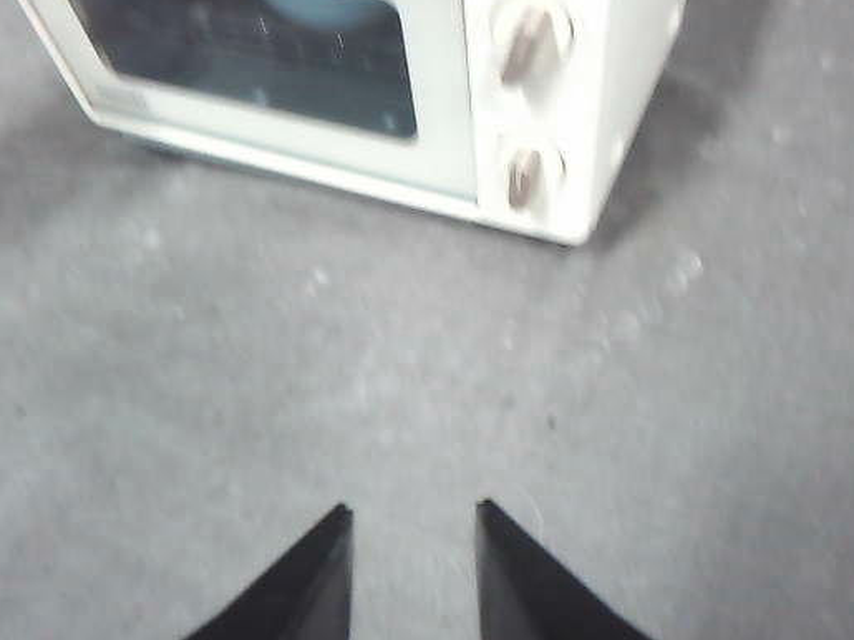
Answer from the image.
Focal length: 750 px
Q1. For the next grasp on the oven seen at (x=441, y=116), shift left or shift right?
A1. Right

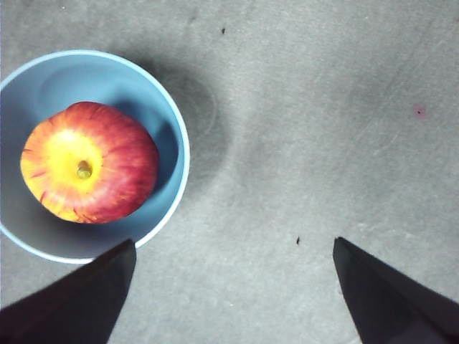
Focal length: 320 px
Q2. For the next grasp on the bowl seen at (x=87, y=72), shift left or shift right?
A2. Left

